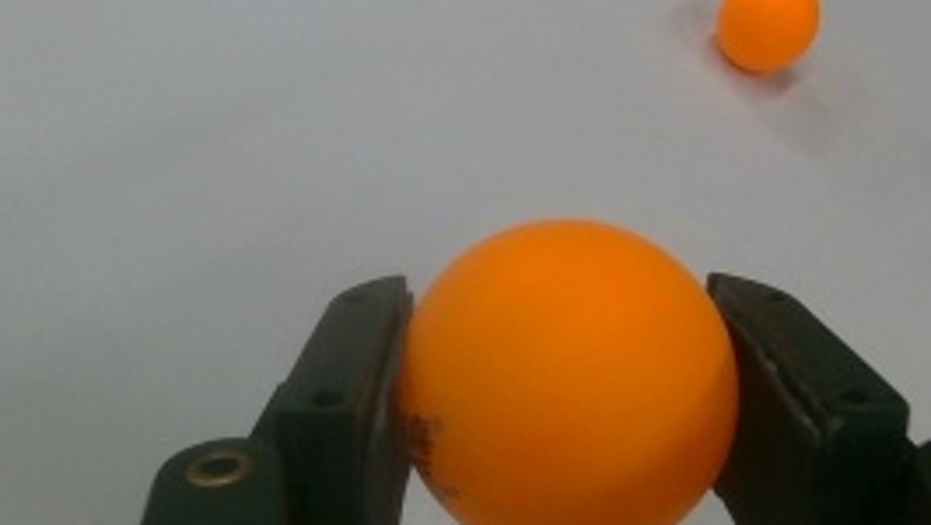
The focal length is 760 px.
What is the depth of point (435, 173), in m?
0.25
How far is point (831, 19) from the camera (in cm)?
35.9
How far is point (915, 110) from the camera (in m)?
0.34
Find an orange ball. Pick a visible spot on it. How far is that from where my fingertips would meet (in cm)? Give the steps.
Where the fingertips would meet: pixel (548, 341), depth ≈ 11.4 cm
Orange ball: pixel (768, 8), depth ≈ 29.6 cm
Forward = object depth - fingertip depth = 29.6 - 11.4 = 18.2 cm
Right of the fingertips ≈ 10.2 cm
Down from the fingertips ≈ -11.8 cm
Straight-line distance = √(forward² + right² + down²) = √(18.2² + 10.2² + (-11.8)²) = 24.0 cm
